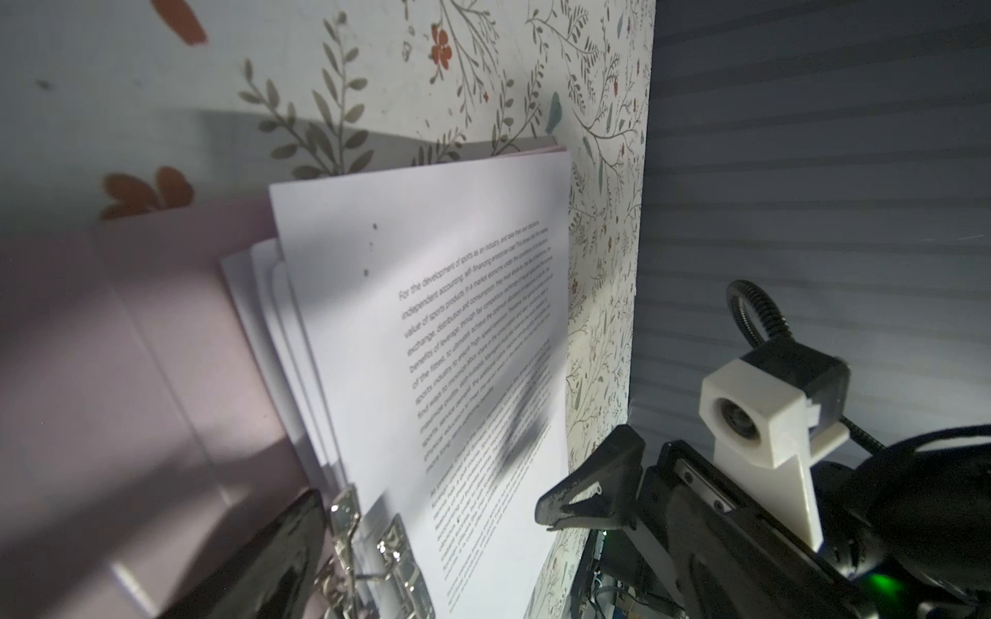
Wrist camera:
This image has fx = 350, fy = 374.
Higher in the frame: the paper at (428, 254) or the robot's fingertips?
the paper at (428, 254)

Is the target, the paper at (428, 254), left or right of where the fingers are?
left

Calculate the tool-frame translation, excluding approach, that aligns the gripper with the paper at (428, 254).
left: 2.5 cm and up: 4.4 cm

